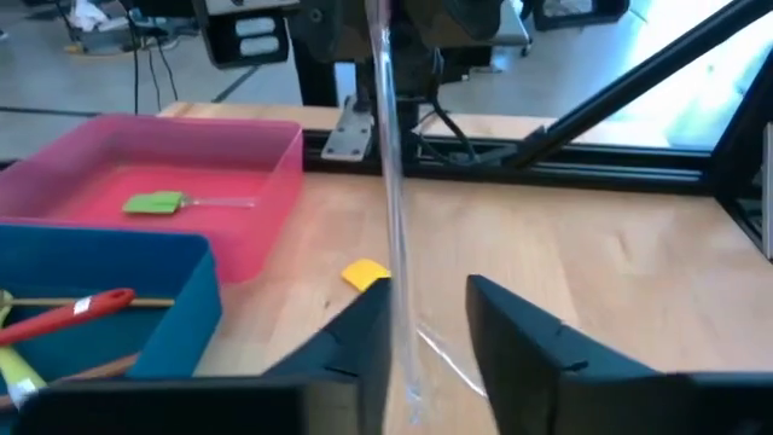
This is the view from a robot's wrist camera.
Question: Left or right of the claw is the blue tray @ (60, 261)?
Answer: left

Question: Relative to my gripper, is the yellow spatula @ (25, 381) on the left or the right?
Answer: left

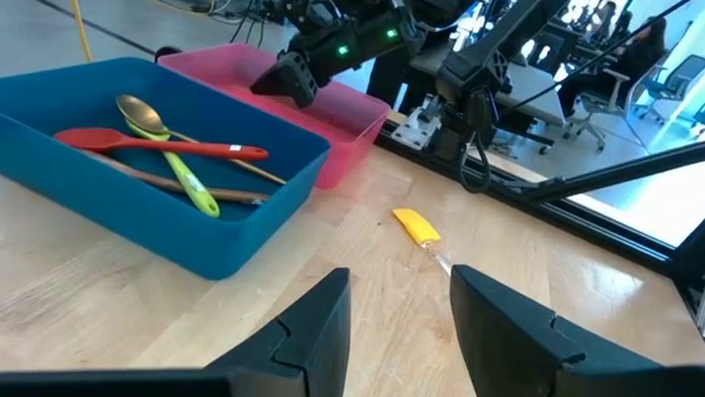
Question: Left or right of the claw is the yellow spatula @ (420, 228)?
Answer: right

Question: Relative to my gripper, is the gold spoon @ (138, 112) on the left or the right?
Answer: left

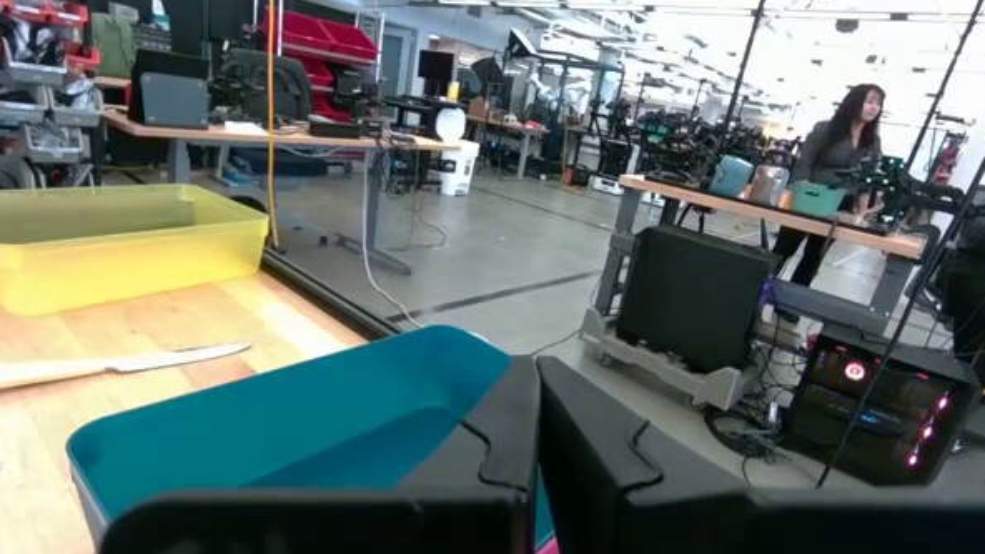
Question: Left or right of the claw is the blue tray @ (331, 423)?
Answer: left

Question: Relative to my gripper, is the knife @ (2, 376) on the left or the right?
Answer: left

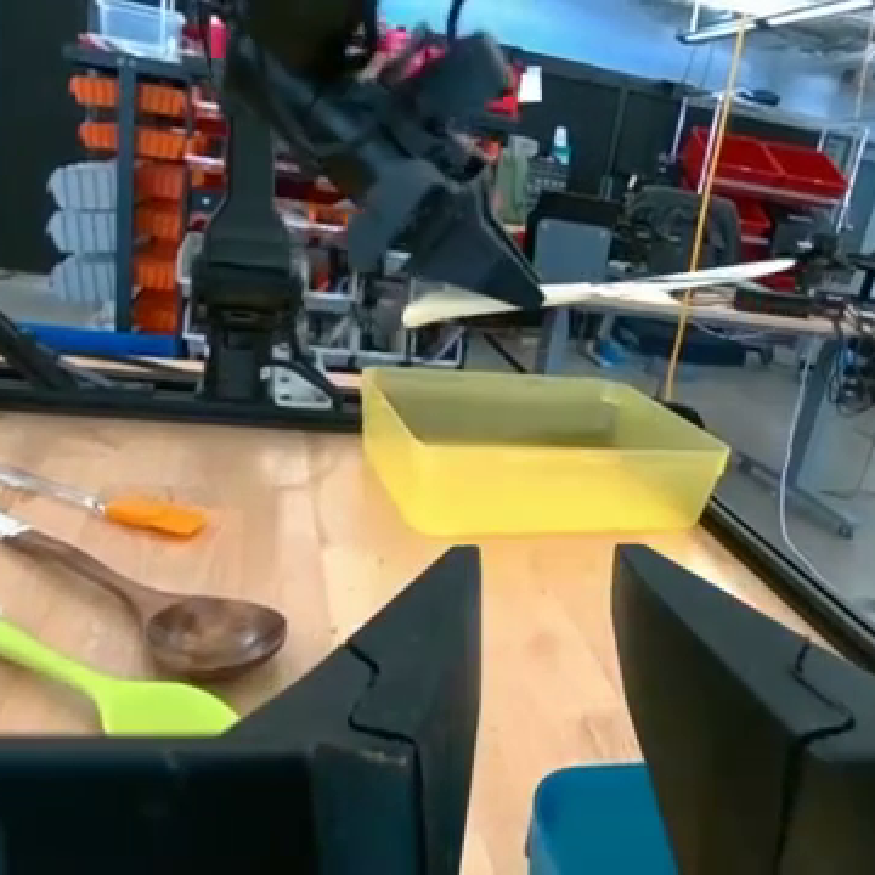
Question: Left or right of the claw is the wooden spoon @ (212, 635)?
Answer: left

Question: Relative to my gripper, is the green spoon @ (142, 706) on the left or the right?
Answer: left

